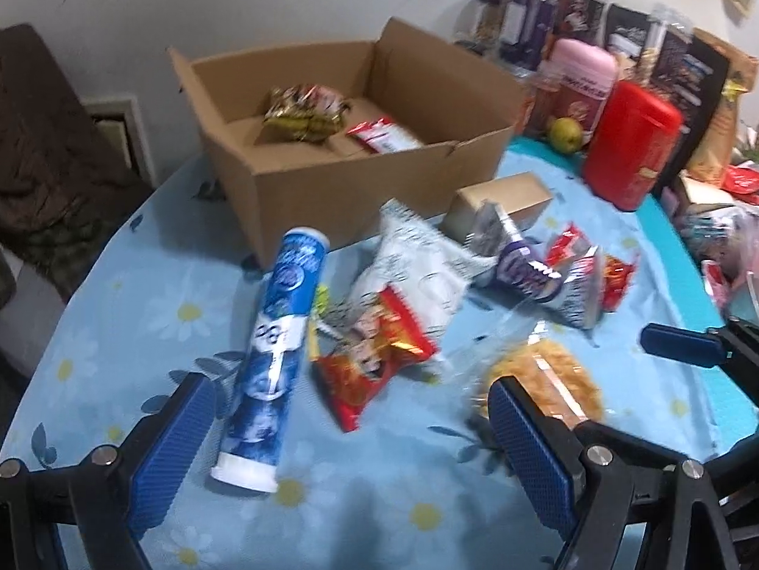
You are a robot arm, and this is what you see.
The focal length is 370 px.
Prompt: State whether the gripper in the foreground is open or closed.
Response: The gripper is open, with a wide gap between its blue-padded fingers.

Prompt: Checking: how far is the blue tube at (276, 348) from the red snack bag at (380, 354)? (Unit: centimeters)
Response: Straight line: 5.2 cm.

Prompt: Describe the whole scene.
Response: A table with a light blue floral cloth holds an open cardboard box with a couple of wrapped items inside. In front of it are a blue cylindrical tube and several packaged snacks, while jars, pouches and other packages crowd the back right. Black gripper parts with blue pads reach in from the bottom and right edges.

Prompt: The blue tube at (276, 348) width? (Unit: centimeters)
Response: I'd say 2.7 cm.

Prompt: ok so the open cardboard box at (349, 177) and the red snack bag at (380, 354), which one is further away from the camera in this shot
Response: Farther: the open cardboard box

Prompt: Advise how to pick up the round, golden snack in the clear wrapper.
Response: Grip it gently by its edges or its wrapper, because it looks brittle and could crumble if squeezed.

